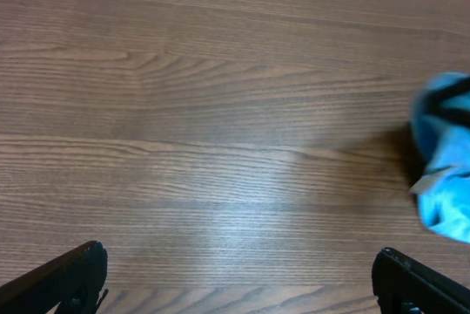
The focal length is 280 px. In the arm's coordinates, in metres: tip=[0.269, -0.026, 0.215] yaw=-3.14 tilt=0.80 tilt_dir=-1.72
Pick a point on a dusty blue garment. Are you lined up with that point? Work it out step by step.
Dusty blue garment: at (466, 188)
Spot straight below the gripper: (208, 256)
Offset right in the picture ≈ 0.305 m
Offset up in the picture ≈ 0.080 m
Picture right, in the arm's axes = (cos(yaw), sin(yaw)) = (cos(-3.14), sin(-3.14)) = (-1.000, -0.002)
Picture up, in the arm's axes = (-sin(yaw), cos(yaw)) = (0.002, -1.000)
Move = offset right · picture right + offset up · picture up = 0.305 · (-1.000, -0.002) + 0.080 · (0.002, -1.000) = (-0.305, -0.081) m
Goal = tip + move = (0.269, -0.026) + (-0.305, -0.081) = (-0.036, -0.107) m
Distance to move = √((-0.305)² + (-0.081)²) = 0.316 m
Lined up (within 0.02 m)? 0.316 ≥ 0.02, so no
